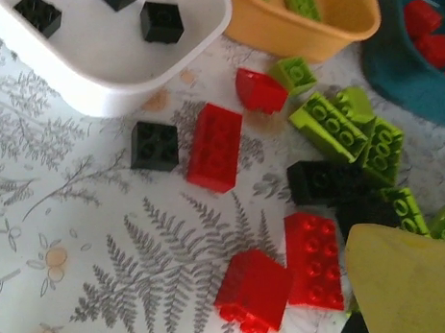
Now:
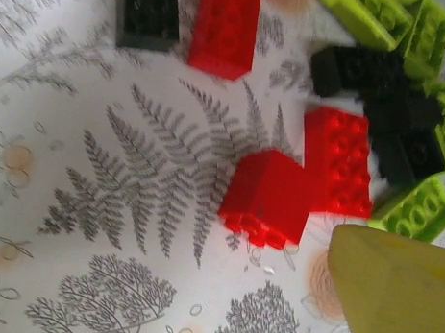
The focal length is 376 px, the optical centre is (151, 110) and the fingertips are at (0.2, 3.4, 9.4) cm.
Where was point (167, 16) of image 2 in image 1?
[169, 145]
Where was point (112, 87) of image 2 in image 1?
[128, 200]
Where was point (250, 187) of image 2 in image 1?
[239, 281]
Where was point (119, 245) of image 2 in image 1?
[133, 331]
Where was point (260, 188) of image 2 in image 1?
[245, 282]
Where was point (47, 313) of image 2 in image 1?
out of view
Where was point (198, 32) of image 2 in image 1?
[194, 153]
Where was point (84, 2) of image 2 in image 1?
[107, 135]
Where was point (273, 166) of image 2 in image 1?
[256, 263]
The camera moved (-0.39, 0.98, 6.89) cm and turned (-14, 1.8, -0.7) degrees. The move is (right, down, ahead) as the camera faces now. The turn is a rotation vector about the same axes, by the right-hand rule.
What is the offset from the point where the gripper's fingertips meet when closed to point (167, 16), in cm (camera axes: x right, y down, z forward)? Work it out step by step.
In image 1: (169, 145)
Lens distortion: small
With the camera's turn undone = (169, 145) rotated by (14, -1.8, 0.7) degrees = (157, 53)
Disparity in y = 53 - 16 = 37 px
Pixels from centre = 53 - 110 = -57 px
Depth = (focal length × move down - pixels from centre × move ahead) / disparity = (376 × 0.98 - (-57) × 6.89) / 37 = (368.48 - (-392.73)) / 37 = 761.21 / 37 = 20.6 cm
Right of the camera = (x - centre x) × depth / focal length = (167 - 151) × 20.6 / 376 = 0.9 cm
Down from the camera = (y - centre y) × depth / focal length = (16 - 110) × 20.6 / 376 = -5.2 cm
From the fingertips = (right, down, depth) - fingertips = (0.9, -5.2, 20.6) - (0.2, 3.4, 9.4) = (0.7, -8.6, 11.2) cm
Between the fingers? no
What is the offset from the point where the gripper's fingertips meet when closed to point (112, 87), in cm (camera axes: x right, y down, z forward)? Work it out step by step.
In image 1: (128, 200)
Lens distortion: small
With the camera's turn undone = (128, 200) rotated by (14, -1.8, 0.7) degrees = (116, 106)
Disparity in y = 106 - 87 = 19 px
Pixels from centre = 106 - 110 = -4 px
Depth = (focal length × move down - pixels from centre × move ahead) / disparity = (376 × 0.98 - (-4) × 6.89) / 19 = (368.48 - (-27.56)) / 19 = 396.04 / 19 = 20.8 cm
Right of the camera = (x - centre x) × depth / focal length = (112 - 151) × 20.8 / 376 = -2.2 cm
Down from the camera = (y - centre y) × depth / focal length = (87 - 110) × 20.8 / 376 = -1.3 cm
From the fingertips = (right, down, depth) - fingertips = (-2.2, -1.3, 20.8) - (0.2, 3.4, 9.4) = (-2.4, -4.7, 11.4) cm
Between the fingers? no
